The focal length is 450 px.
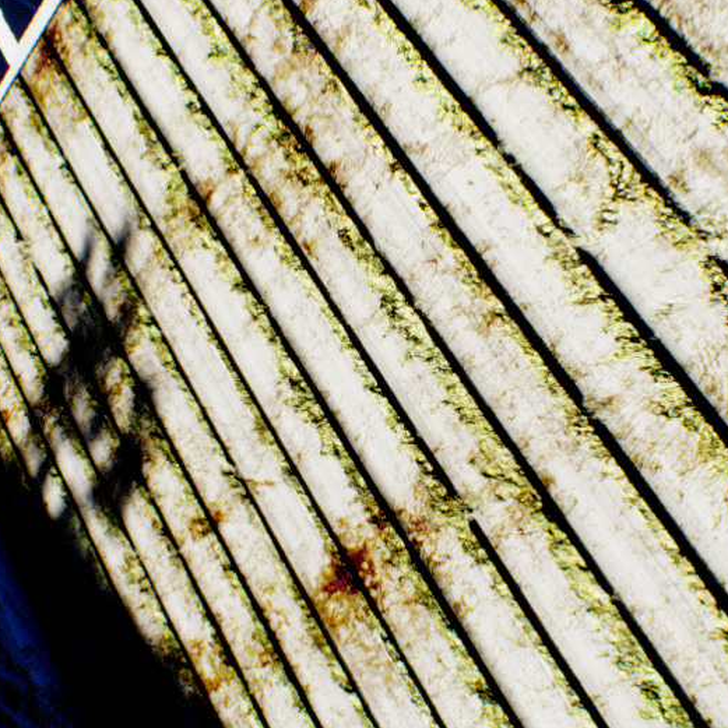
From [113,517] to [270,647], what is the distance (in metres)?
0.99

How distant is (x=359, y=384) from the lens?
5.29ft

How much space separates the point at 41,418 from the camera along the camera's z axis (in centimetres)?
241

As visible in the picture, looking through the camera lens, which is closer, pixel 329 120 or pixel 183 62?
pixel 329 120

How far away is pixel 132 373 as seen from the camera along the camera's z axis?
6.91ft

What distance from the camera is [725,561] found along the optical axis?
1.15 meters

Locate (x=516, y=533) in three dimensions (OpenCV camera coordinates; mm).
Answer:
(487, 539, 1390)

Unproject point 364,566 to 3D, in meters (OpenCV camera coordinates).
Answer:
(0.00, 0.74, 1.63)

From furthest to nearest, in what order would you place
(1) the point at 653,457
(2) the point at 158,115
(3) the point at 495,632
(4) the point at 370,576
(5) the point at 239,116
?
1. (2) the point at 158,115
2. (5) the point at 239,116
3. (4) the point at 370,576
4. (3) the point at 495,632
5. (1) the point at 653,457

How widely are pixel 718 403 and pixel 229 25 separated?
2.15 m

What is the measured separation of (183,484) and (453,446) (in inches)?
48.5

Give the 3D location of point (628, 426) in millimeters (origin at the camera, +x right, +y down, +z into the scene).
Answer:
(762, 182, 1247)

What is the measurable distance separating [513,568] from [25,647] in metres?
2.58

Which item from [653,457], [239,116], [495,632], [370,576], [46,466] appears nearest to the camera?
[653,457]

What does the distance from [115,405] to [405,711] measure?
1.78 metres

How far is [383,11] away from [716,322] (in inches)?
56.5

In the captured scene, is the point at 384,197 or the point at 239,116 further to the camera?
the point at 239,116

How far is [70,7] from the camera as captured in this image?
219 centimetres

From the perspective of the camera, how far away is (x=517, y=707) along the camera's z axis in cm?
140

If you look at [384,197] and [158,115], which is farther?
[158,115]

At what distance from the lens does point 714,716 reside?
46.2 inches

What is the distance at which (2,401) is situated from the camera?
100 inches

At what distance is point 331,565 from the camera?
1685mm
